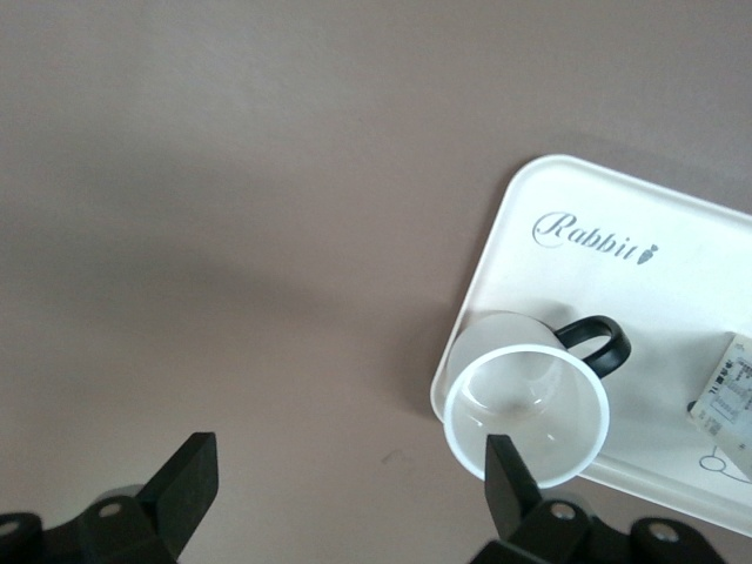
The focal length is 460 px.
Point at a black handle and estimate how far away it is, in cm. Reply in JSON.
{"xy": [612, 355], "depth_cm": 26.3}
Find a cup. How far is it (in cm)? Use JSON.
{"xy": [521, 387], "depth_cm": 35.1}
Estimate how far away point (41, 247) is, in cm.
37.8
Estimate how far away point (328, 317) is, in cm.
36.2
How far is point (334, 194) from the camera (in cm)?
34.1
